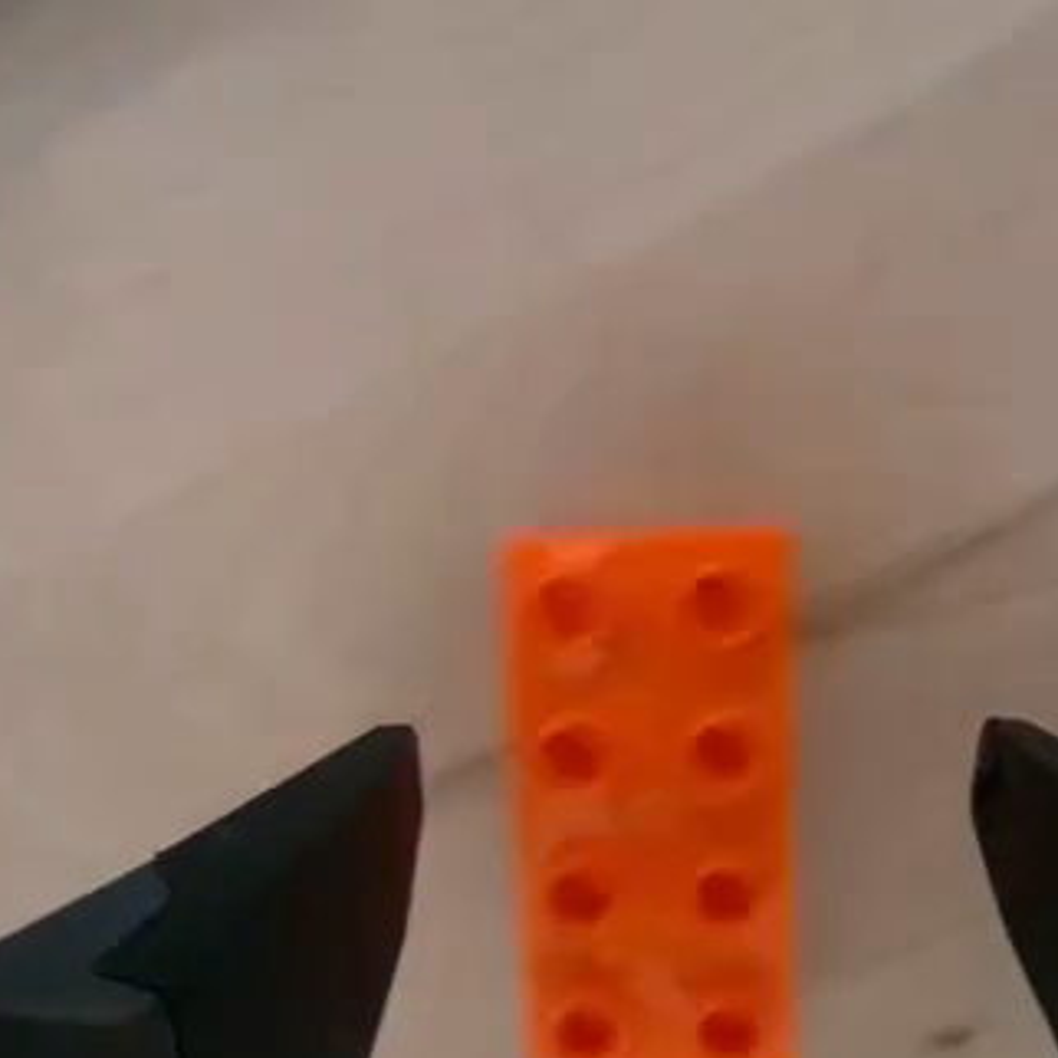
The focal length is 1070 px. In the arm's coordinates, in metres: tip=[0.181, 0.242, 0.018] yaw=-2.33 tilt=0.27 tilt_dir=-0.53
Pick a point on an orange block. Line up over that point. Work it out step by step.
Orange block: pixel (652, 800)
Where the gripper would land: (696, 767)
Gap right in the picture ≈ -0.006 m
Gap up in the picture ≈ -0.004 m
Picture right, in the arm's axes = (cos(yaw), sin(yaw)) = (cos(-2.33), sin(-2.33)) = (-0.688, -0.725)
Picture up, in the arm's axes = (-sin(yaw), cos(yaw)) = (0.725, -0.688)
Move = gap right * picture right + gap up * picture up = -0.006 * (-0.688, -0.725) + (-0.004) * (0.725, -0.688) = (0.001, 0.007) m
Goal = tip + move = (0.181, 0.242) + (0.001, 0.007) = (0.182, 0.249) m
Length of the move = sqrt(0.001^2 + 0.007^2) = 0.007 m
Lined up already (within 0.02 m)? 0.007 < 0.02, so yes
